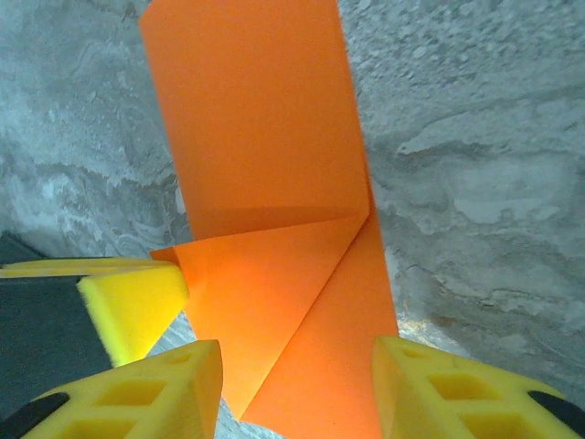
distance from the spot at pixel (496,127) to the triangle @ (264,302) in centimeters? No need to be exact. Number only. 10
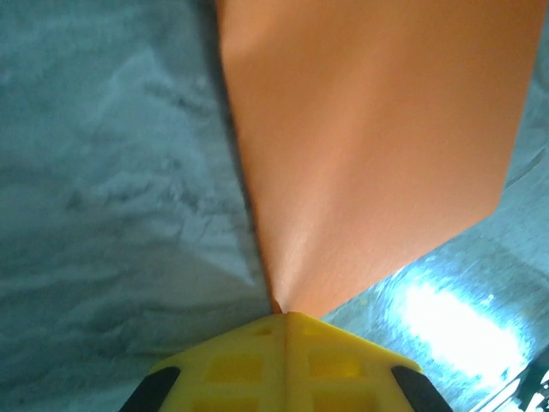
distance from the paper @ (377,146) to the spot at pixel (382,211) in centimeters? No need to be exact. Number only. 2
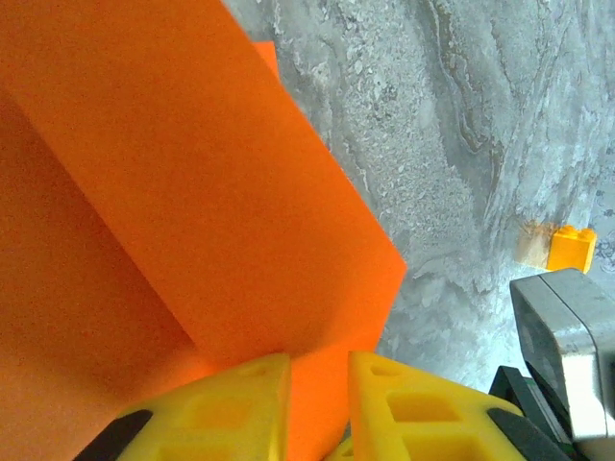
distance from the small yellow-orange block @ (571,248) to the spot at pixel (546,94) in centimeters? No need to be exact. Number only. 17
